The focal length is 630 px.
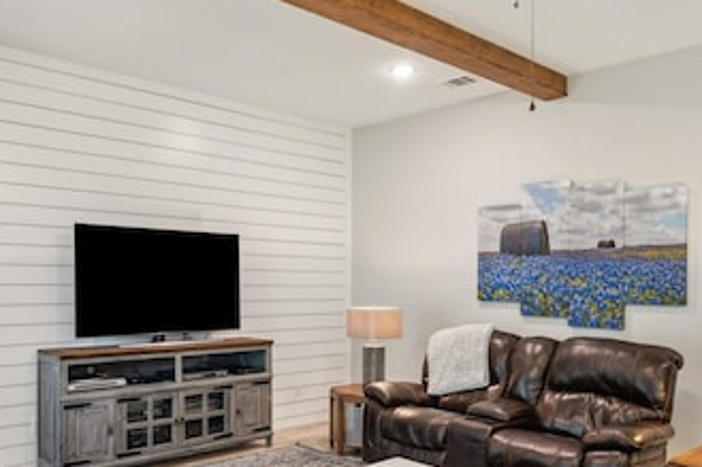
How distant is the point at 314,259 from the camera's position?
606 cm

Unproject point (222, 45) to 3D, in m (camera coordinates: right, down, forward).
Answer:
(-0.85, -1.21, 4.18)

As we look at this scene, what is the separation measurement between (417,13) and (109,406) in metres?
3.09

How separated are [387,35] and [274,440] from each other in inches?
129

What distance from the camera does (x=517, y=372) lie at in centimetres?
435

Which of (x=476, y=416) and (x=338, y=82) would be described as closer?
(x=476, y=416)

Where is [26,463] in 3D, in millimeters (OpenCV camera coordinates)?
(-2178, 1547, 4020)

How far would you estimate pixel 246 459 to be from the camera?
4503 mm

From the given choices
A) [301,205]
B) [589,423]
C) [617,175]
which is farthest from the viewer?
[301,205]

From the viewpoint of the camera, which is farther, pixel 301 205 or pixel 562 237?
pixel 301 205

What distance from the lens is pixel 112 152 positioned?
4627mm

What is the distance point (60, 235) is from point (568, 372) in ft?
11.6

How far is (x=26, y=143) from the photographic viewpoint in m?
4.18

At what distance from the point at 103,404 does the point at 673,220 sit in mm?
3932

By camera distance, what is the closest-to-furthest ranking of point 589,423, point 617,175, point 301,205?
point 589,423
point 617,175
point 301,205

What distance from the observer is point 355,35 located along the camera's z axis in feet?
13.4

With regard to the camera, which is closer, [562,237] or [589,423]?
[589,423]

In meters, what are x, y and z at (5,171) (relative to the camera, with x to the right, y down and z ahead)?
(-2.28, -0.40, 4.07)

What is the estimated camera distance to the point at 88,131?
4507mm

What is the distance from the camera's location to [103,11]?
3.61 metres

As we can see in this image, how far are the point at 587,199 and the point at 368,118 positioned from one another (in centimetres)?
222

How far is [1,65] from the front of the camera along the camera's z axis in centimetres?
409

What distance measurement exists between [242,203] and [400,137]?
1.63 metres
